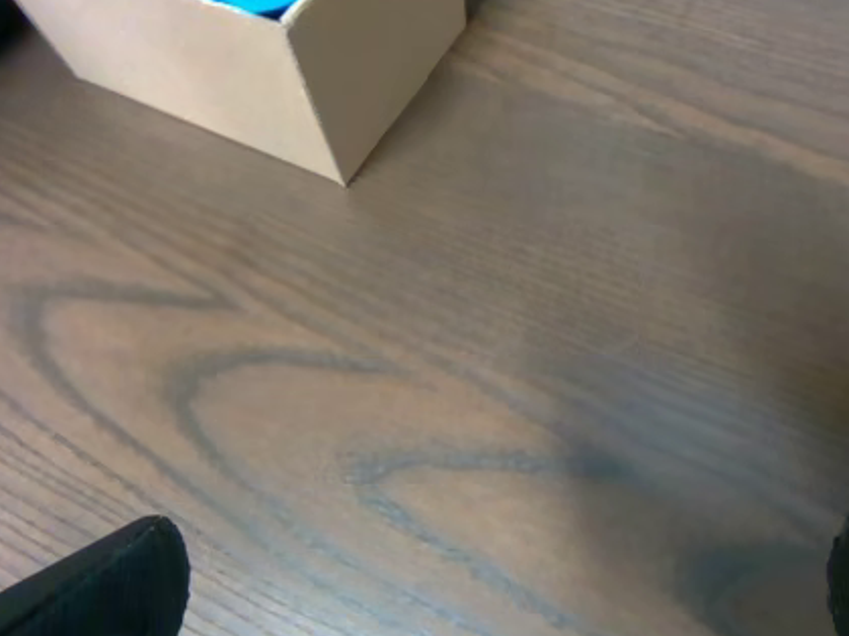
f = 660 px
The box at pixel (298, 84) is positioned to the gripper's left.
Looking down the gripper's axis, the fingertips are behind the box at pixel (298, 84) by 221 mm.
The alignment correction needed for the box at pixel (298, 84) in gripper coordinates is 87 mm to the left and 50 mm up.
